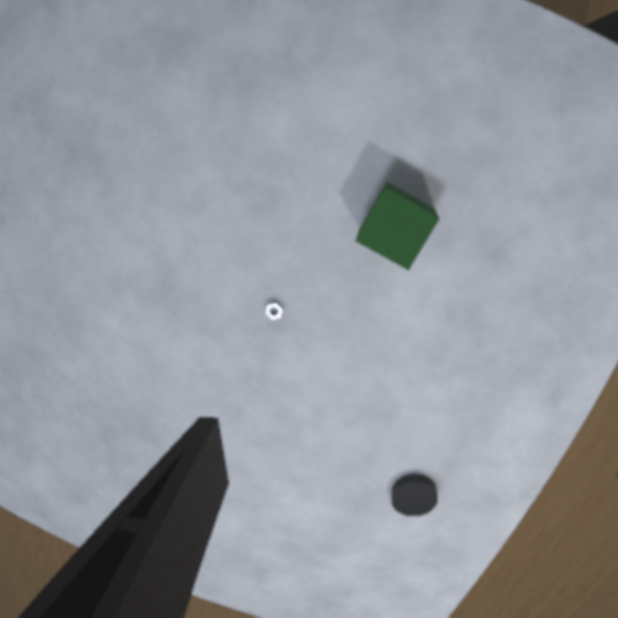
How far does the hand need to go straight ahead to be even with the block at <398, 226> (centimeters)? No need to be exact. roughly 29 centimeters
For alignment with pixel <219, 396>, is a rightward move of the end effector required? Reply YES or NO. NO
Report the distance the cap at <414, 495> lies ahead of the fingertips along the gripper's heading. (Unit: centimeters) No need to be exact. roughly 33 centimeters
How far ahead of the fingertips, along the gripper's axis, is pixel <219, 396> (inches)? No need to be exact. roughly 14 inches
